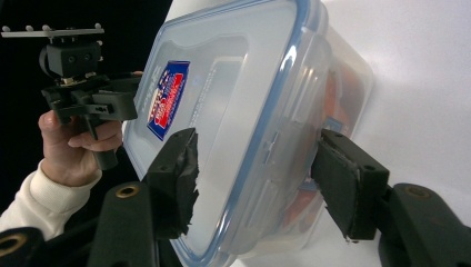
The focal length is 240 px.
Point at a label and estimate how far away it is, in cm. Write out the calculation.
Location: (167, 100)
Endpoints: (155, 134), (179, 61)
Apparent size = √((179 - 155)² + (134 - 61)²) = 77 px
Real size ≈ 5.2 cm
Distance from the camera = focal length × real size / apparent size = 240 × 5.2 / 77 = 16.2 cm
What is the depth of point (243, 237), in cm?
9.1
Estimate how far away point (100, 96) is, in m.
0.209
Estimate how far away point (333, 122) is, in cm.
11.3
